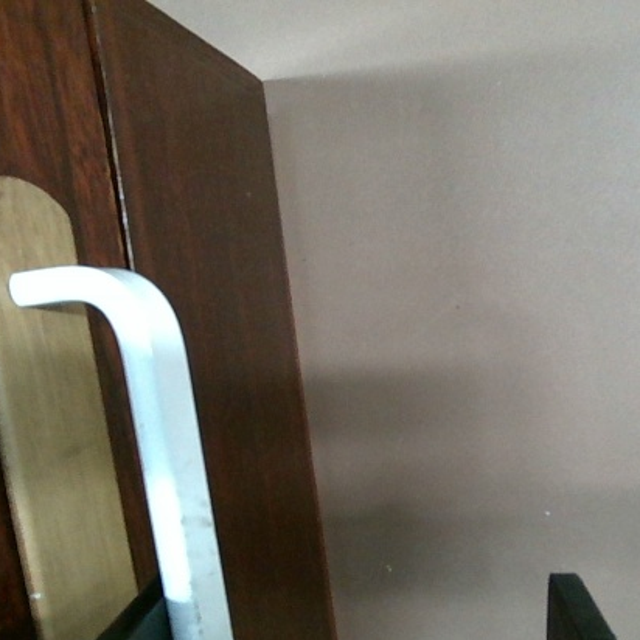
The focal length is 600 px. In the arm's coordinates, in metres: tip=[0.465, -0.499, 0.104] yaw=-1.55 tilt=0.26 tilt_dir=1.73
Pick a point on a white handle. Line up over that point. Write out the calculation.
White handle: at (140, 314)
Spot straight below the gripper: (448, 486)
Offset right in the image ≈ -0.036 m
Offset up in the image ≈ 0.081 m
Image right, in the arm's axes = (cos(yaw), sin(yaw)) = (cos(-1.55), sin(-1.55)) = (0.021, -1.000)
Image up, in the arm's axes = (-sin(yaw), cos(yaw)) = (1.000, 0.021)
Move = offset right · image right + offset up · image up = -0.036 · (0.021, -1.000) + 0.081 · (1.000, 0.021) = (0.080, 0.038) m
Goal = tip + move = (0.465, -0.499) + (0.080, 0.038) = (0.545, -0.461) m
Distance to move = √(0.080² + 0.038²) = 0.089 m
Lined up before the move (within 0.02 m)? 0.089 ≥ 0.02, so no
